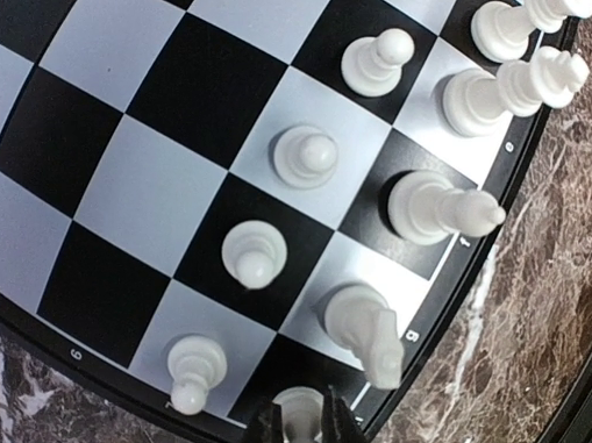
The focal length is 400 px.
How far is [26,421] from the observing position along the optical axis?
0.379 feet

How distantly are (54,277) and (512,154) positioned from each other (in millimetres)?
138

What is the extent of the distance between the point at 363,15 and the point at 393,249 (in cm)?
6.4

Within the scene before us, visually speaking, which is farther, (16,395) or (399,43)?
(16,395)

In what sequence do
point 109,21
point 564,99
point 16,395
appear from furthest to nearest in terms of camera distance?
1. point 16,395
2. point 109,21
3. point 564,99

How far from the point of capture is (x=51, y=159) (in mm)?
93

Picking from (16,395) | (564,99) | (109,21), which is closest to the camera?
(564,99)

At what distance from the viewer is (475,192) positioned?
0.076 m

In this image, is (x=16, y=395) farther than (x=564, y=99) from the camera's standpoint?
Yes

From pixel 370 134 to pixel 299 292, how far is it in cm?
4.5

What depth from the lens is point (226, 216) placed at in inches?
3.93

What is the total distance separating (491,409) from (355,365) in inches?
3.04

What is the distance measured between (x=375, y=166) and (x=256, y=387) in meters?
0.069

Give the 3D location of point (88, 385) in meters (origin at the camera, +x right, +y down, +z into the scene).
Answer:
(-0.061, 0.049, 0.101)

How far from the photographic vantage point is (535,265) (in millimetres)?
132

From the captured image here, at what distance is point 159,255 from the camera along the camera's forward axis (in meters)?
0.099

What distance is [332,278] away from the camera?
10.5 centimetres

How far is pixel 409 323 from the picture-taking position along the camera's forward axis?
0.109m

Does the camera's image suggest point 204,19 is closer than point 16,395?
Yes

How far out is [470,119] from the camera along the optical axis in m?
0.096

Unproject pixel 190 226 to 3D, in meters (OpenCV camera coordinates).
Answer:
(-0.027, 0.001, 0.099)

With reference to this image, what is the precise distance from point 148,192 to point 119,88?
2.8cm

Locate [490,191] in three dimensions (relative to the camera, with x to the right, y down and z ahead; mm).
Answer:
(57, -8, 108)
